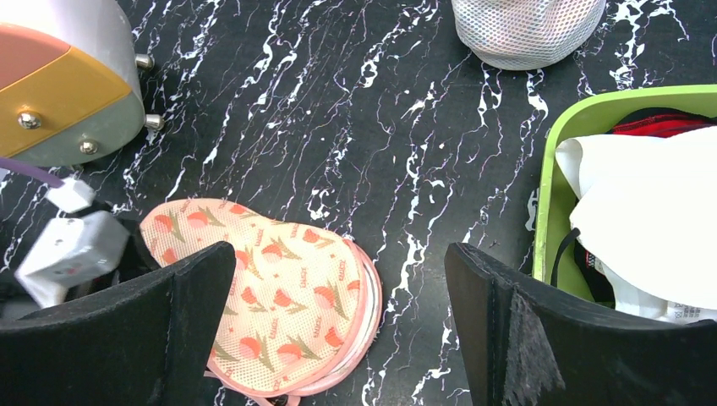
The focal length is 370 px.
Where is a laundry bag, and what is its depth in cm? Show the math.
Position in the image: (521, 34)
Endpoints: (458, 35), (589, 35)
Apparent size = 589 - 458 = 131 px
True size ≈ 14.0 cm
Depth = focal length × true size / apparent size = 370 × 14.0 / 131 = 39.5 cm
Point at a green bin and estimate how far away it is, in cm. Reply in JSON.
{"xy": [596, 113], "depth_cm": 34.0}
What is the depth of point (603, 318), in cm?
7.0
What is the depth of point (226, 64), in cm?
56.5
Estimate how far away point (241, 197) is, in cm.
49.2
